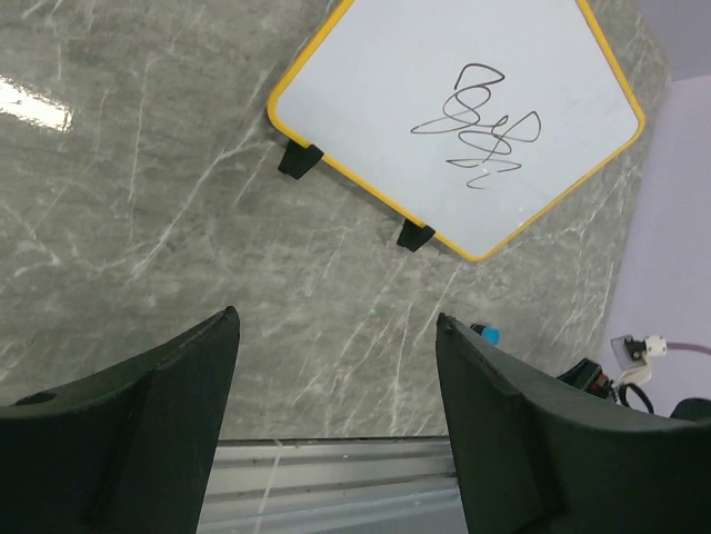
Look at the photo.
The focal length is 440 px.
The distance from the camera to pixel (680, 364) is 73.6 centimeters.
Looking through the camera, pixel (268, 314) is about 36.6 centimeters away.
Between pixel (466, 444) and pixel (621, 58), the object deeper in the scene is pixel (621, 58).
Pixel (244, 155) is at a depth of 33.4 centimeters.
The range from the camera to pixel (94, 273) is 28.4 centimeters.
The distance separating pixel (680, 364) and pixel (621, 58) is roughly 51.9 centimeters.
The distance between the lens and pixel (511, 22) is 30.8 centimeters.
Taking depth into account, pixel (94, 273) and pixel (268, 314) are 13.3 centimeters apart.
